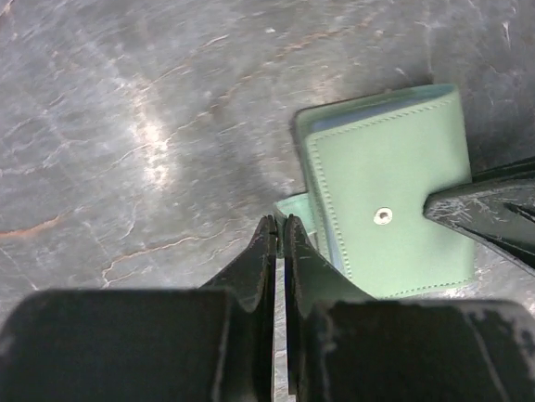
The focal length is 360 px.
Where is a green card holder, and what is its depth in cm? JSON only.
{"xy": [380, 151], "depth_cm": 16.7}
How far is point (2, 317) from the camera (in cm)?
18.1
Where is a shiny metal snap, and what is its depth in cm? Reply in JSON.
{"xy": [383, 216], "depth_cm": 17.8}
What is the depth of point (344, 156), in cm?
16.5
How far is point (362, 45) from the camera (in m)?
0.167
